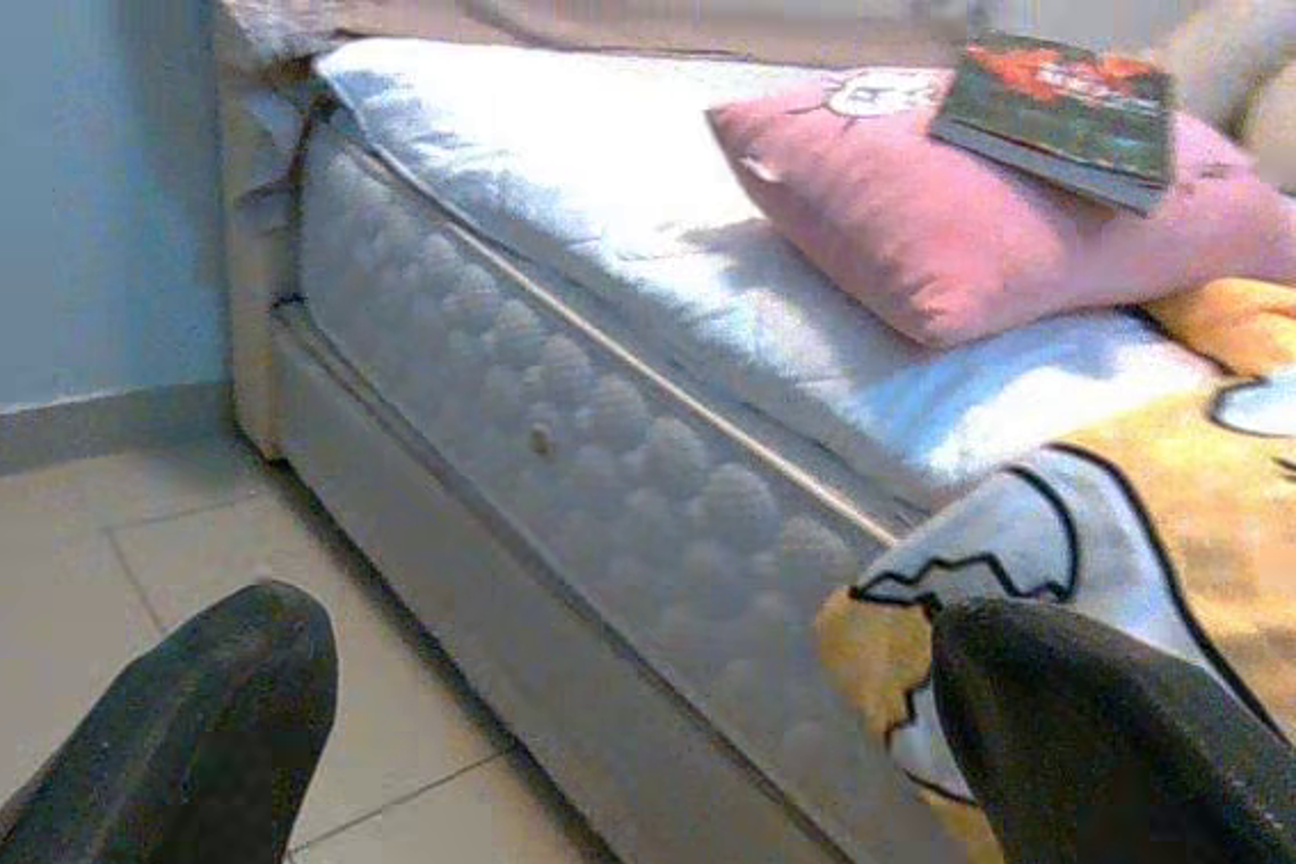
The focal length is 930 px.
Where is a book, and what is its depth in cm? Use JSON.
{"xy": [1075, 115], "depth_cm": 57.7}
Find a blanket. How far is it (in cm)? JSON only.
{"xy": [1150, 524], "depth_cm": 45.7}
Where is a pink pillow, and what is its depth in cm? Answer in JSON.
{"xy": [963, 250], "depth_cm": 53.1}
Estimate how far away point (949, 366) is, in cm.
58.0
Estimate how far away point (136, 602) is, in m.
1.090
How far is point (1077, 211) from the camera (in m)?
0.557
